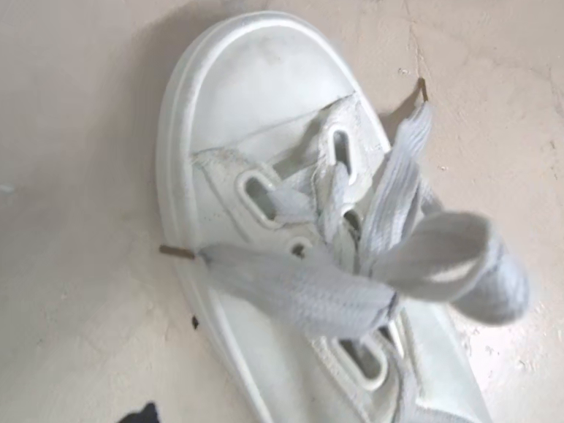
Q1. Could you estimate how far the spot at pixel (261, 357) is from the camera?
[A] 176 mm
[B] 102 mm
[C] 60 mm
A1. A

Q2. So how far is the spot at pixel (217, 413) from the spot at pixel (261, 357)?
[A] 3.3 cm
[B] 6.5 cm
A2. B

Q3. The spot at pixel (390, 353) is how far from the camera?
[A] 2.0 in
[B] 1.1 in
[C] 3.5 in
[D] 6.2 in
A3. D

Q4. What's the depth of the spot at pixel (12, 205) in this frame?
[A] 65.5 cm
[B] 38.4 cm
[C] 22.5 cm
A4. C

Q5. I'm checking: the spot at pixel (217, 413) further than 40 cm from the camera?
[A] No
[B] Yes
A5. A

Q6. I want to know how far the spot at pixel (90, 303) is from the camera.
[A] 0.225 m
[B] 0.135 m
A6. A

